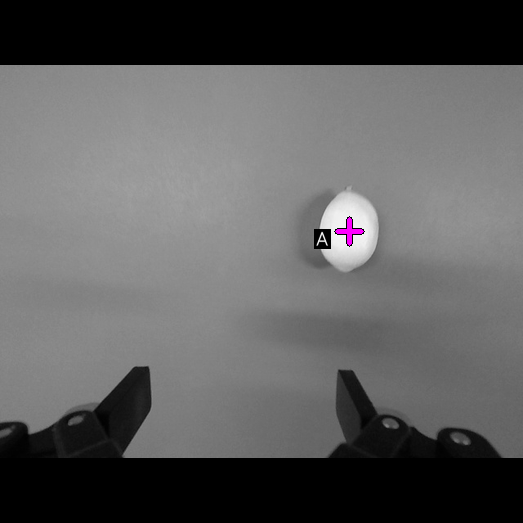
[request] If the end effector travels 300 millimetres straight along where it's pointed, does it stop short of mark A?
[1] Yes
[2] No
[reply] [2] No
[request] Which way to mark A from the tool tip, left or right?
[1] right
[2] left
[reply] [1] right
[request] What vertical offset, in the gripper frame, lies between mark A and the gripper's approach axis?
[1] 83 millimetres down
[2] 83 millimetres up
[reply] [2] 83 millimetres up
